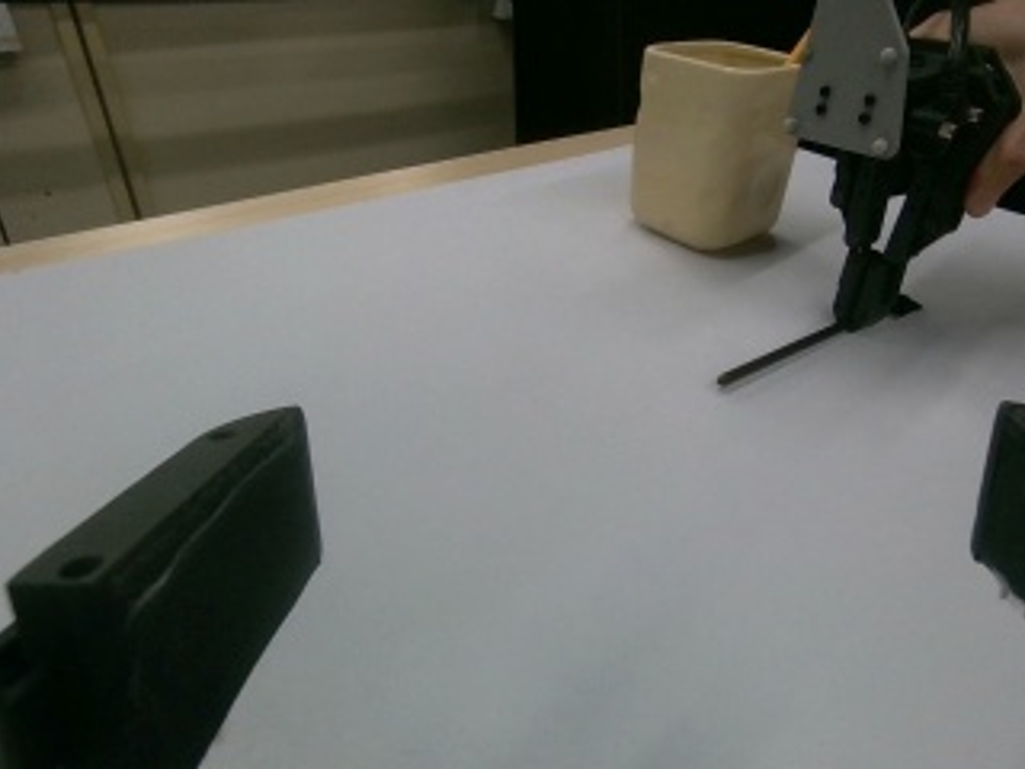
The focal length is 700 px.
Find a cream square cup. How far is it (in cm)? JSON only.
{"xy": [715, 145], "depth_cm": 39.7}
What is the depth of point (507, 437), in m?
0.280
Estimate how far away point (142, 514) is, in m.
0.063
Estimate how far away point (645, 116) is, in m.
0.417
